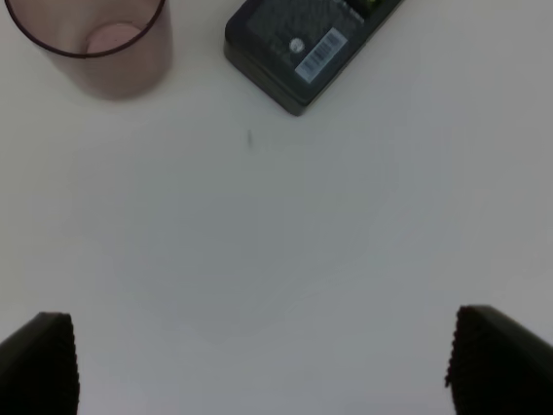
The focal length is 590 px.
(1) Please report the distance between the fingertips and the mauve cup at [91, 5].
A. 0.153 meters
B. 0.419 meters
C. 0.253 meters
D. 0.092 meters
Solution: C. 0.253 meters
